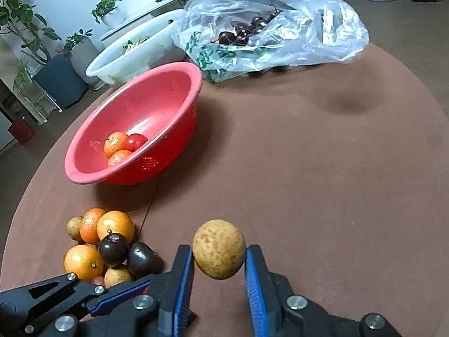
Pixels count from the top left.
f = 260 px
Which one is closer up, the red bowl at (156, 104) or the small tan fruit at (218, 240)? the small tan fruit
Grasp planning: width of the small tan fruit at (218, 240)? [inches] 1.0in
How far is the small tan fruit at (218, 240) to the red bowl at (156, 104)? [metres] 0.297m
